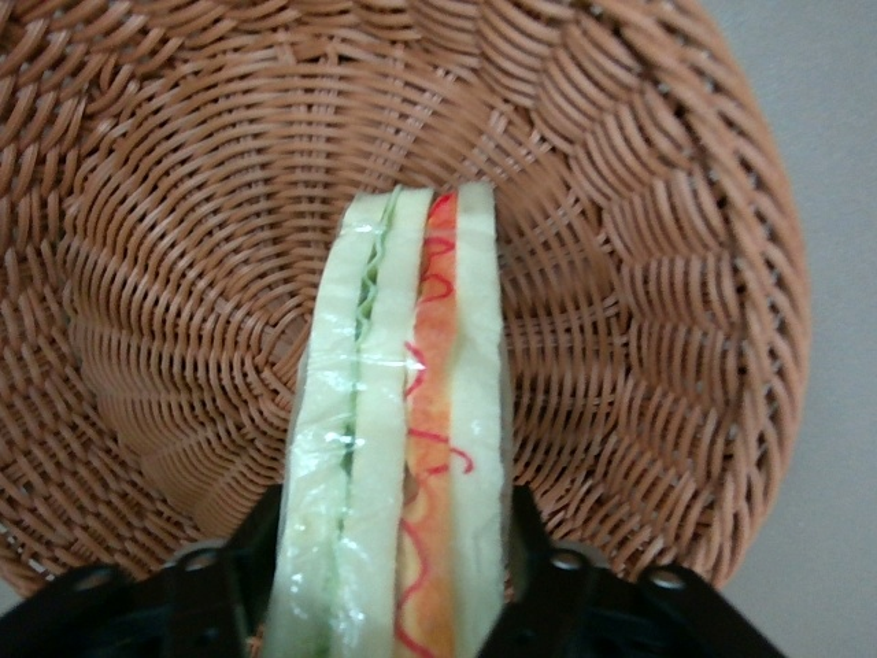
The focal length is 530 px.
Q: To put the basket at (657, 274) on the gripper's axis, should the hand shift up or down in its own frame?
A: Up.
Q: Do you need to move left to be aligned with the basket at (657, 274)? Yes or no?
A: No.
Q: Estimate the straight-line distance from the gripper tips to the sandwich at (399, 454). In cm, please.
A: About 4.8 cm.
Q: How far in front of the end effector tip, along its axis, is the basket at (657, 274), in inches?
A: About 0.3 in.
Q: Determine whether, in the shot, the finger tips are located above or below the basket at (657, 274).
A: Below.
